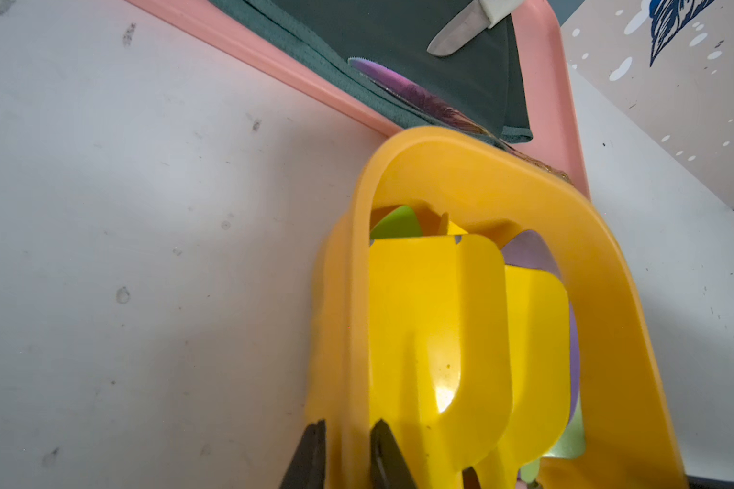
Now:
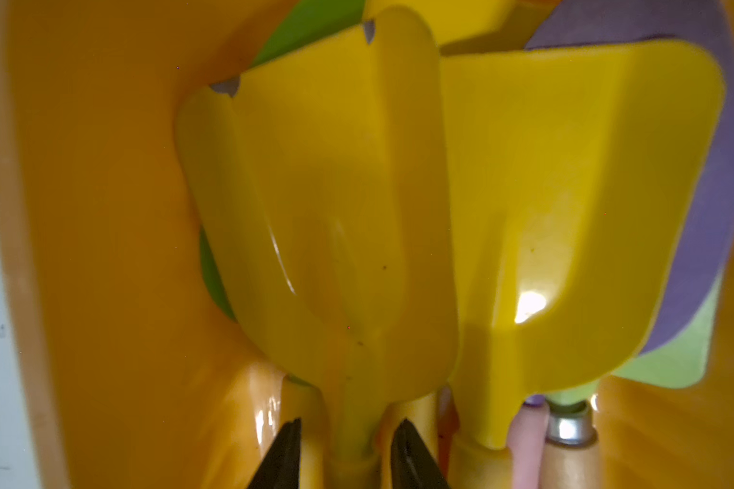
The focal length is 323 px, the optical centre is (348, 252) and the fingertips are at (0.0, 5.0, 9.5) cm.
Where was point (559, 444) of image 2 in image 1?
out of view
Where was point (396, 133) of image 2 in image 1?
[463, 293]
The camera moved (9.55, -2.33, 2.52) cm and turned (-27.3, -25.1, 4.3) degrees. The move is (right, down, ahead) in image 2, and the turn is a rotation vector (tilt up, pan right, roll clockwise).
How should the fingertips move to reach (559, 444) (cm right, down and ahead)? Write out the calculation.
Same point in image 1: out of view, so can't triangulate
Depth ≈ 10.5 cm
Right of the camera ≈ 6.9 cm
Down from the camera ≈ 5.9 cm
From the fingertips = (right, down, depth) − fingertips = (6.9, 5.9, 10.5) − (0.0, 5.0, 9.5) = (6.9, 0.9, 1.0) cm
Would closing now pinch that exact spot? no
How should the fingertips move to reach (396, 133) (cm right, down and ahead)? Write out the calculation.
Same point in image 1: (463, 293)
Lens distortion: small
Without the rotation = (463, 293) rotated by (27.3, 25.1, -4.3) degrees = (686, 97)
Parallax in x = 686 − 396 = 290 px
Pixels from centre = 686 − 348 = 338 px
Depth = (focal length × move right − pixels from centre × move ahead) / parallax = (323 × 9.55 − 338 × 2.52) / 290 = (3084.65 − 851.76) / 290 = 2232.89 / 290 = 7.7 cm
Right of the camera = (x − centre x) × depth / focal length = (396 − 348) × 7.7 / 323 = 1.1 cm
Down from the camera = (y − centre y) × depth / focal length = (133 − 252) × 7.7 / 323 = -2.8 cm
From the fingertips = (right, down, depth) − fingertips = (1.1, -2.8, 7.7) − (0.0, 5.0, 9.5) = (1.1, -7.8, -1.8) cm
Would closing now pinch that exact spot? no
